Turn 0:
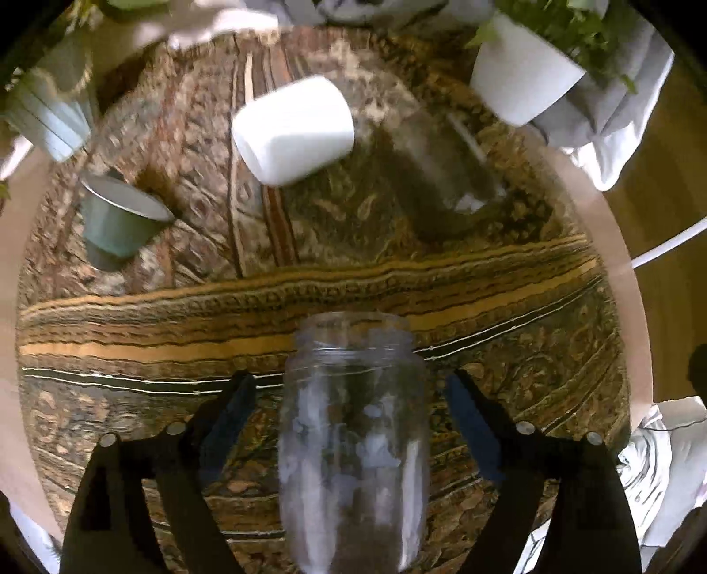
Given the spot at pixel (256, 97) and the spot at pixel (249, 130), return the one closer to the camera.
The spot at pixel (249, 130)
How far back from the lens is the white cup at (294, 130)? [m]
0.139 metres
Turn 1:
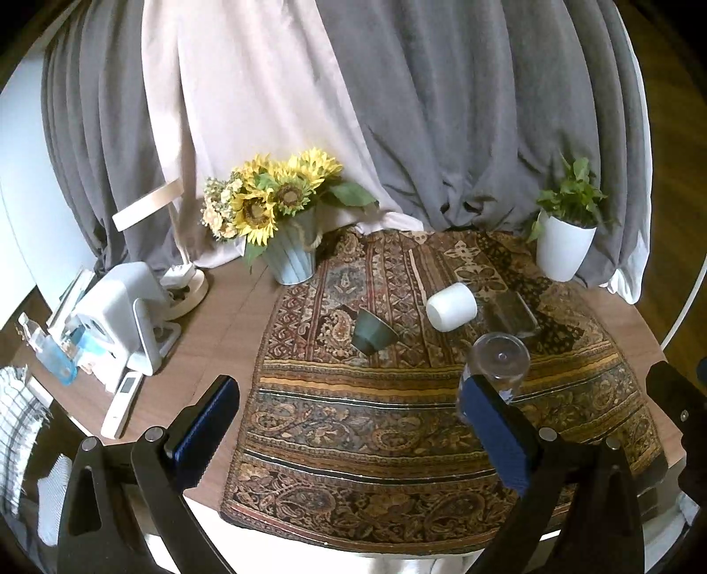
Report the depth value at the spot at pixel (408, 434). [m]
0.306 metres
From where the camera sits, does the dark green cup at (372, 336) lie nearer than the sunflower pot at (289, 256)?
Yes
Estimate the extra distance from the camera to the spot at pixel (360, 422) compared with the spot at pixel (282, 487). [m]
0.063 metres
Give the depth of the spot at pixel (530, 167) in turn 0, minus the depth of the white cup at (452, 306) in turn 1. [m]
-0.147 metres
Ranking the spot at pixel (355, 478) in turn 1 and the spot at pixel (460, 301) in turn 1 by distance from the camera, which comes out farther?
The spot at pixel (460, 301) in turn 1
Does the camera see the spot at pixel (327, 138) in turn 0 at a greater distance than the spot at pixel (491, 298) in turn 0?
No
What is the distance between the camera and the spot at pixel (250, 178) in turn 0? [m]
0.182 metres
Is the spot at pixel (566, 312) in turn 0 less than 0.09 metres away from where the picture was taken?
No
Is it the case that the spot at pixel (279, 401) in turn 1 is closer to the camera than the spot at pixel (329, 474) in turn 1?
No
